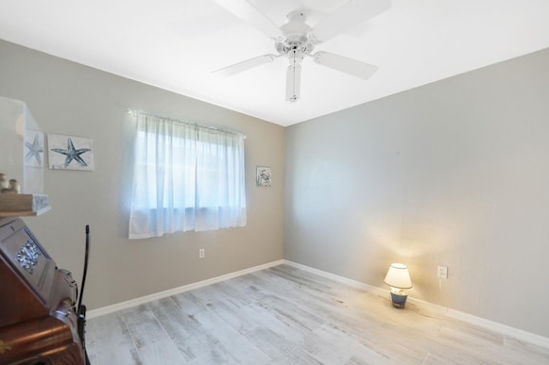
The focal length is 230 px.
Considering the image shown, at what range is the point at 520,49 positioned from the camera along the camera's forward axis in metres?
1.81

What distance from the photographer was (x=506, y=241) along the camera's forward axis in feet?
6.34

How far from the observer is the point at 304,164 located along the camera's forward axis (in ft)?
12.1

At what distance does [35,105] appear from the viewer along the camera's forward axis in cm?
198

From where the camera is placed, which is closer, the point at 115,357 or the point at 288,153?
the point at 115,357

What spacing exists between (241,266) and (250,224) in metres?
0.61

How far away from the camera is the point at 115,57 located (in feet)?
6.80

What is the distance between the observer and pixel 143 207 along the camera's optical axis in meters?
2.45

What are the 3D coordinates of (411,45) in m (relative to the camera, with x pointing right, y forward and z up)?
(1.11, 1.80, 1.11)

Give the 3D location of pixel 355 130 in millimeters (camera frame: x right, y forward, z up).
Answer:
(1105, 3035, 703)

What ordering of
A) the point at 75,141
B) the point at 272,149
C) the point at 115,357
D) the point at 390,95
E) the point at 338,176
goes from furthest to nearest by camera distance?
the point at 272,149, the point at 338,176, the point at 390,95, the point at 75,141, the point at 115,357

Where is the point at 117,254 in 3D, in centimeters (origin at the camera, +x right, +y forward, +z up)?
(-159, 235, -73)

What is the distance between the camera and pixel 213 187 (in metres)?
3.00

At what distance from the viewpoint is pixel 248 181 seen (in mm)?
3472

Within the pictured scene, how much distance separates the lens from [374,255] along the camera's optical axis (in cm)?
279

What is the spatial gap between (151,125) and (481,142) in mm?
3323

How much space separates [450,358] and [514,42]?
2481 mm

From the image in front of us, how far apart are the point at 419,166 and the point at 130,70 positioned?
10.4ft

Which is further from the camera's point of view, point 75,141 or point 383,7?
point 75,141

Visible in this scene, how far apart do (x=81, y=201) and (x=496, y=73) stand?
157 inches

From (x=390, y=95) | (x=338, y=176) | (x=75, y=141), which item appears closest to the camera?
(x=75, y=141)

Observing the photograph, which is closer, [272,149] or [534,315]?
[534,315]

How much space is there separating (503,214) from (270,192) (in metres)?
2.78
